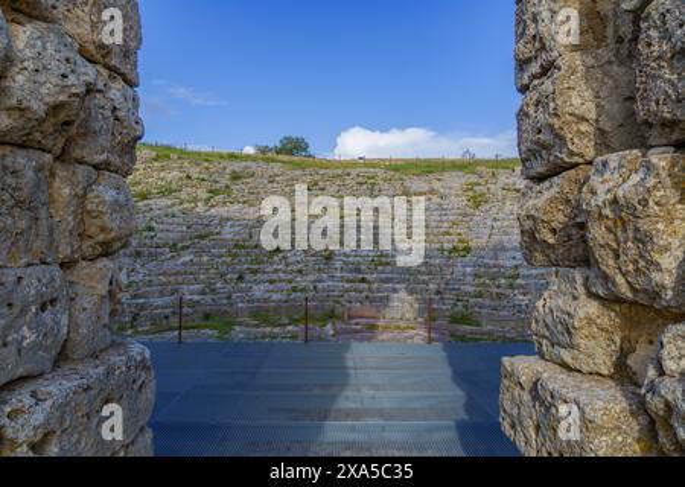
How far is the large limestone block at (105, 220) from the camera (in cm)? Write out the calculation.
Endpoints: (111, 172), (105, 256)
True span ≈ 35.8 cm
Span in the image = √((111 - 105)² + (256 - 172)²) = 84 px
Focal length ≈ 510 px
Distance from the camera = focal length × true span / span in the image = 510 × 35.8 / 84 = 217.4 cm
